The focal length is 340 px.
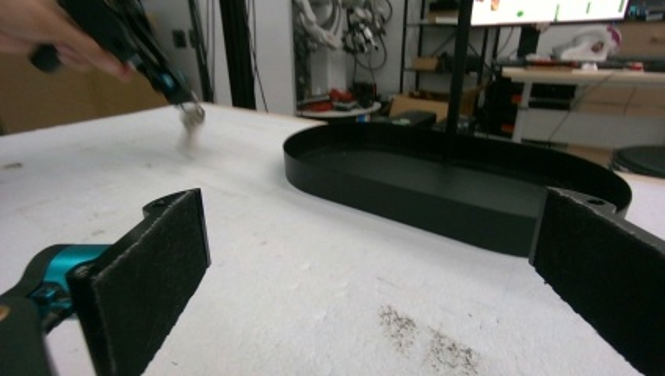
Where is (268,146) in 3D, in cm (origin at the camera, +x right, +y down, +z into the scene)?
(-8.1, -5.2, 43.7)

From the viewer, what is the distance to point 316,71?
3.086 m

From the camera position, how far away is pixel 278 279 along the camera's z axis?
20.2 cm

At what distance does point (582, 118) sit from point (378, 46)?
2.028 meters

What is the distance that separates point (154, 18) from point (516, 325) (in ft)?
8.542

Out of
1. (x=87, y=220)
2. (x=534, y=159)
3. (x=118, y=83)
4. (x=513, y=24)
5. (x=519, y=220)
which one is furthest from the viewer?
(x=118, y=83)

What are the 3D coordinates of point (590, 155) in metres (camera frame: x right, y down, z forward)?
(1.273, -0.156, 1.667)

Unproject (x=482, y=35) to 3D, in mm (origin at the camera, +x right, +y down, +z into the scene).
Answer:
(1206, -1225, 2724)

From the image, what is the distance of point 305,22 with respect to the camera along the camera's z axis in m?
2.694

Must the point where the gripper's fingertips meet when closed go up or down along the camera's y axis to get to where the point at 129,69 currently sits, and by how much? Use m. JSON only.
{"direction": "up", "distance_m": 0.123}

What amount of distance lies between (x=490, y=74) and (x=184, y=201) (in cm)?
293.0

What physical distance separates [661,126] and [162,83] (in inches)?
77.44

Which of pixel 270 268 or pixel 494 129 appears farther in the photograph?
pixel 494 129

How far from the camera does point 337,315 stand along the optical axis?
176 millimetres

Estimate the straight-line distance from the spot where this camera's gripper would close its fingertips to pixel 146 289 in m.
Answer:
0.067

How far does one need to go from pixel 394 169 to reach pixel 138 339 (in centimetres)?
31.2

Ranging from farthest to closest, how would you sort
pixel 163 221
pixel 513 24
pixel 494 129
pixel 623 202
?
pixel 494 129, pixel 513 24, pixel 623 202, pixel 163 221

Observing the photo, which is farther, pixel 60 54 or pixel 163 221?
pixel 60 54

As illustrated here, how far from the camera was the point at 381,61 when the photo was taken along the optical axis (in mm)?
3446

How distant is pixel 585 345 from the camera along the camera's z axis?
0.514 feet

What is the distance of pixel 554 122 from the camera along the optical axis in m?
1.666

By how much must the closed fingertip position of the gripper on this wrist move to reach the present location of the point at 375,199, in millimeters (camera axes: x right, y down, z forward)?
(25, 3, 151)

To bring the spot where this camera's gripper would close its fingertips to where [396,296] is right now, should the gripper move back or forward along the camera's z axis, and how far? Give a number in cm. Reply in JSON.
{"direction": "forward", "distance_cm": 7.5}

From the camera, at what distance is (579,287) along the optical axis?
75mm

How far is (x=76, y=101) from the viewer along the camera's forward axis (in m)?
1.664

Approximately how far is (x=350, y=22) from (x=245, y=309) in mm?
3178

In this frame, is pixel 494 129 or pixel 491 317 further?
pixel 494 129
